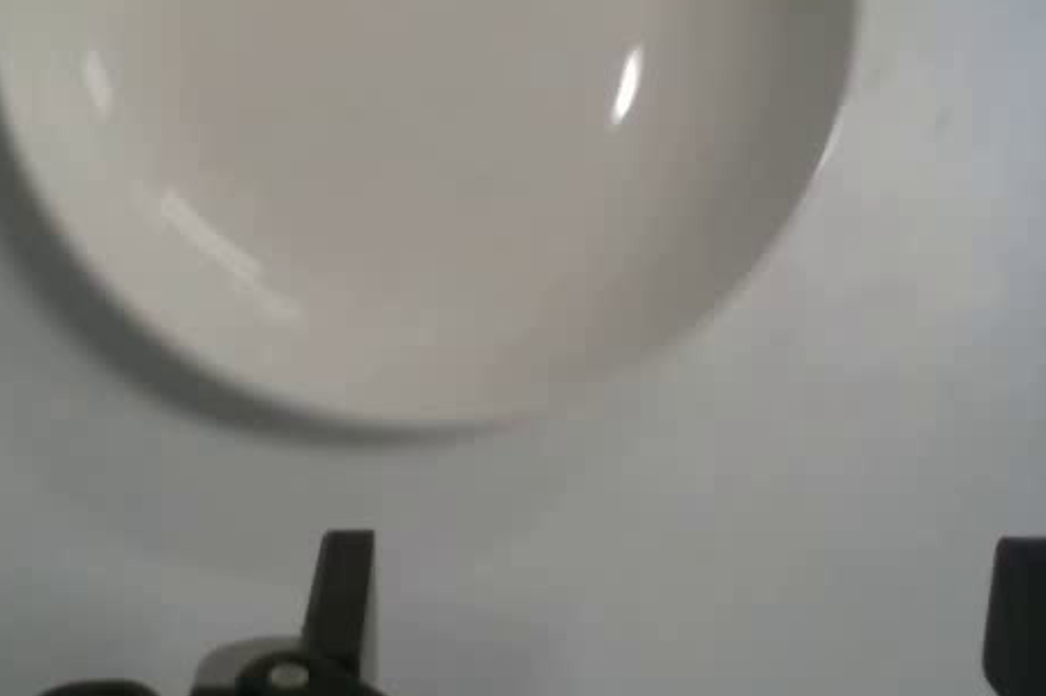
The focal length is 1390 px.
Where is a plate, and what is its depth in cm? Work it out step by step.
Position in the image: (415, 102)
Edge pixels: (1, 109), (837, 109)
Span in pixels = 837 − 1 = 836 px
Physical span ≈ 17.2 cm
Distance = focal length × physical span ÷ span in pixels = 1390 × 17.2 ÷ 836 = 28.6 cm
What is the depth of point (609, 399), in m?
0.316
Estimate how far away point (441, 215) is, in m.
0.304
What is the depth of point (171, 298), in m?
0.287
